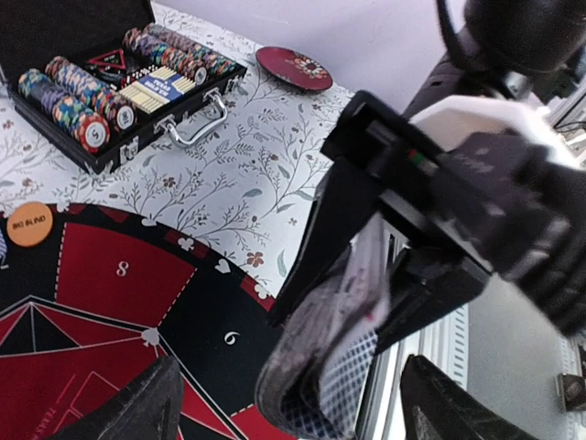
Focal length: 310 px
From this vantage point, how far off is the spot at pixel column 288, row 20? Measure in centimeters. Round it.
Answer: approximately 61 cm
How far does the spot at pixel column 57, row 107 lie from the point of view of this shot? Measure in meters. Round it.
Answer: approximately 0.26 m
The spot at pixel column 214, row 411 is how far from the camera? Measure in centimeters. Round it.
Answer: approximately 20 cm
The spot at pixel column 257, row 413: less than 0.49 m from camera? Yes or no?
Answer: yes
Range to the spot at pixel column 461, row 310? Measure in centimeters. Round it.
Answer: approximately 37 cm
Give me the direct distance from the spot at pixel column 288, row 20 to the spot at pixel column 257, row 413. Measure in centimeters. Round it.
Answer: approximately 72 cm
